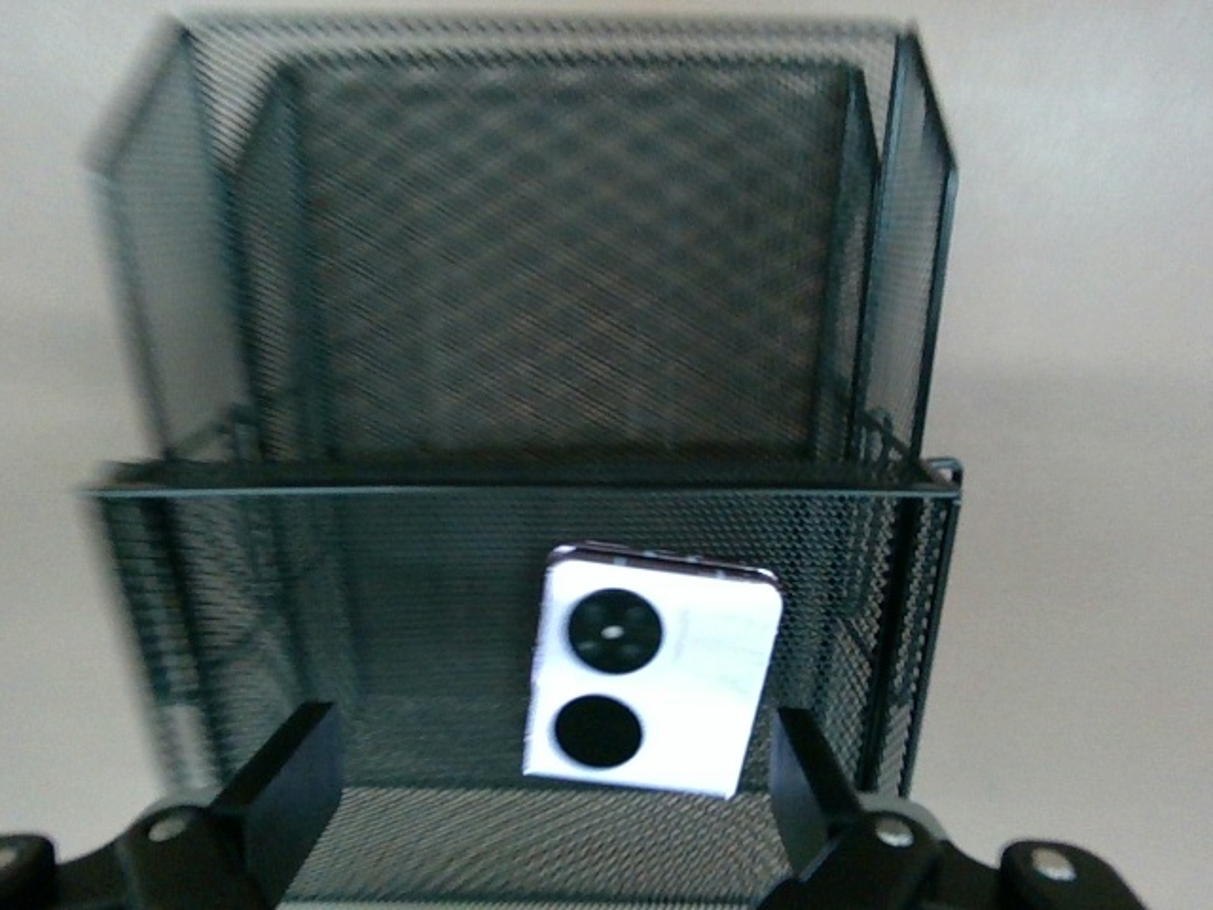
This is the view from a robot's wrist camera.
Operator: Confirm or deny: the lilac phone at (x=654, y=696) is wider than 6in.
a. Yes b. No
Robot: b.
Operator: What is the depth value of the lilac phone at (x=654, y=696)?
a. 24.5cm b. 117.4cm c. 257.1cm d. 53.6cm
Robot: a.
